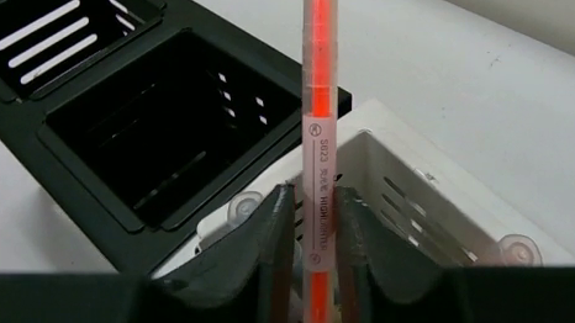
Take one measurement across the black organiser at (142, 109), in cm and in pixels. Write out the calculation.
Real size ~ 10.5 cm
Edge pixels: (25, 165), (202, 7)
Size in the image = sqrt((202 - 25)**2 + (165 - 7)**2) = 237 px
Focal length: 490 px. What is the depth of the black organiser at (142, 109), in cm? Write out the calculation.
Depth = focal length * real size / size in the image = 490 * 10.5 / 237 = 21.7 cm
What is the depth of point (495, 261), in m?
0.156
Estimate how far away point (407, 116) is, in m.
0.354
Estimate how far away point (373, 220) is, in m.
0.112
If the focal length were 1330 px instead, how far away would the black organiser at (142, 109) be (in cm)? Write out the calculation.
Depth = focal length * real size / size in the image = 1330 * 10.5 / 237 = 58.9 cm
